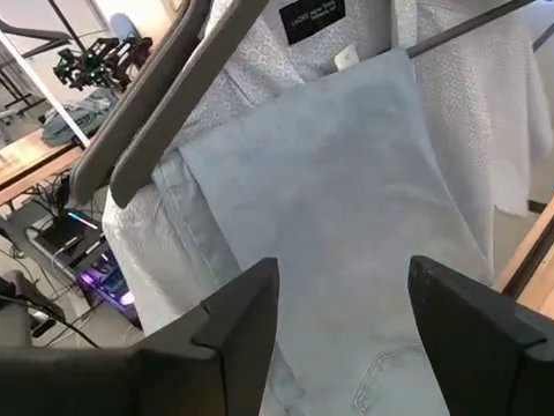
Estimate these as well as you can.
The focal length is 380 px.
foreground pick, the surface at (x=297, y=325) vs the surface at (x=260, y=80): the surface at (x=260, y=80)
the surface at (x=64, y=229) depth (from camera): 212.1cm
the surface at (x=534, y=344) observed depth: 5.5cm
the surface at (x=342, y=380) vs the surface at (x=503, y=336) depth delta: 33.0cm
depth to the surface at (x=446, y=329): 8.0cm
the surface at (x=534, y=344) / the surface at (x=64, y=229) distance: 238.1cm
estimated 3D distance, the surface at (x=503, y=336) to the surface at (x=342, y=380): 36.9cm
